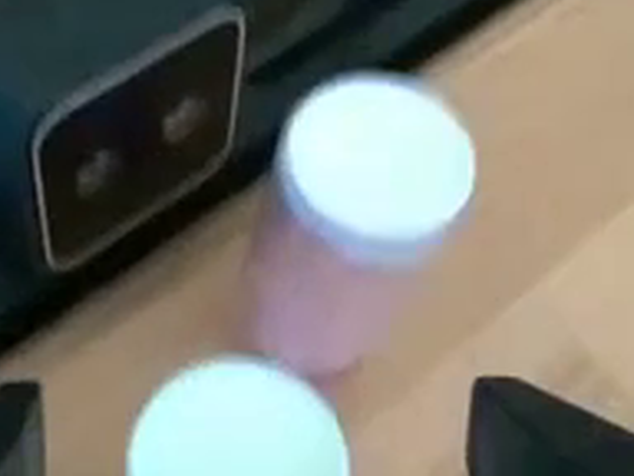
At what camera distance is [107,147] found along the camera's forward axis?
16.6cm

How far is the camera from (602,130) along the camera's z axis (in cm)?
24.0

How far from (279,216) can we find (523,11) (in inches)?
4.81

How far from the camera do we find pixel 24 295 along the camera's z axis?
7.47 inches

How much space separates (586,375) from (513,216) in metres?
0.036

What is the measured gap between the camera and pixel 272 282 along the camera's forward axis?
171 millimetres

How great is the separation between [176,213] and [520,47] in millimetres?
90

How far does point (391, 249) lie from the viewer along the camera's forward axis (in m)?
0.150

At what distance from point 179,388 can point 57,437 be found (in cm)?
6.8

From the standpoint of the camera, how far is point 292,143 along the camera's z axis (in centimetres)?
14.9

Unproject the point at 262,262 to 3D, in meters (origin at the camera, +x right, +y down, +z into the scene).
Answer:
(-0.009, 0.004, 0.170)

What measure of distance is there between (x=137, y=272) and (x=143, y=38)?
59mm

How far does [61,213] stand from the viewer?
16.9cm

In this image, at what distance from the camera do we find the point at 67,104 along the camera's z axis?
0.502ft

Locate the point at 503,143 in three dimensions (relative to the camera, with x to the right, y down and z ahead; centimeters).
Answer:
(3.8, -2.0, 23.4)

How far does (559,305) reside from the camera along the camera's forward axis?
8.57 inches

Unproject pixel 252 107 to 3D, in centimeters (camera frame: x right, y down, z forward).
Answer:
(-1.4, -2.7, 22.0)
